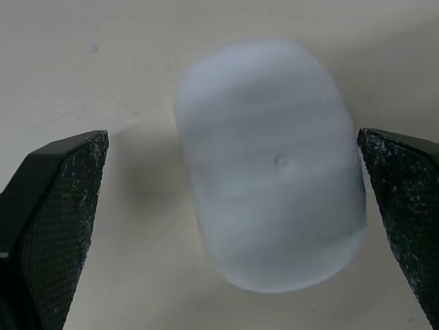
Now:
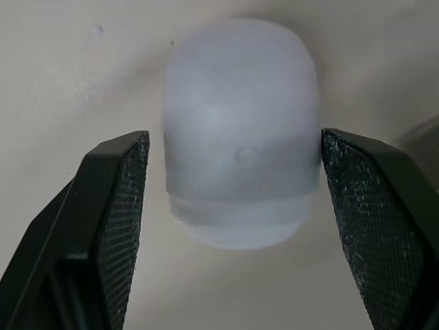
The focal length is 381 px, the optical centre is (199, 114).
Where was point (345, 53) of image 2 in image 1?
[336, 81]
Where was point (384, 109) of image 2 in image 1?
hidden
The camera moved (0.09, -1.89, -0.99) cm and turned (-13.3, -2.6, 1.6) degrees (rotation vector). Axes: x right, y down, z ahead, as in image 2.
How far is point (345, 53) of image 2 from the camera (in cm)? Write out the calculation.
Same point in image 1: (336, 81)
Lens distortion: small
Corrected for the turn = (336, 81) rotated by (13.3, 2.6, -1.6) degrees = (361, -18)
Disparity in y = -18 - 53 = -71 px
Pixels from centre = -18 - 114 = -132 px
Depth = (focal length · move down - pixels from centre · move ahead) / disparity = (381 · (-1.89) - (-132) · (-0.99)) / (-71) = (-720.09 - 130.68) / (-71) = -850.77 / (-71) = 12.0 cm
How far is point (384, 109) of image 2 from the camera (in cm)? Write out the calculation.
Same point in image 1: hidden, so can't triangulate
Estimated depth ≈ 12.4 cm
